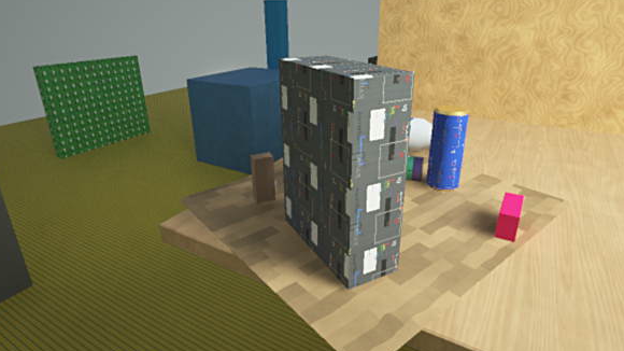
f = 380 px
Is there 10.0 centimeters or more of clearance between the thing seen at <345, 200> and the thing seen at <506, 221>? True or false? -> True
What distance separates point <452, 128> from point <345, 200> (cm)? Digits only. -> 28.8
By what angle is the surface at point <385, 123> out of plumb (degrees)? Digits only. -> 0
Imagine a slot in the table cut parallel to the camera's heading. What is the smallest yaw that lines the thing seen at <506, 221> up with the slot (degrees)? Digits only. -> 32
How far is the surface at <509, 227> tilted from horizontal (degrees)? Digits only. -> 90
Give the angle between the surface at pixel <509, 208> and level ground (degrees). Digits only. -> 1
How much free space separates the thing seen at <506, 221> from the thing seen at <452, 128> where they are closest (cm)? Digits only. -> 8.8
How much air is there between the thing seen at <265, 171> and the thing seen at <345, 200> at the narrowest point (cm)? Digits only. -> 6.6
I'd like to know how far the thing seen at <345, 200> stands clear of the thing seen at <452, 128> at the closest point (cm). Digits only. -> 18.7
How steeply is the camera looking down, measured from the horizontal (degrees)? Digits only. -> 24
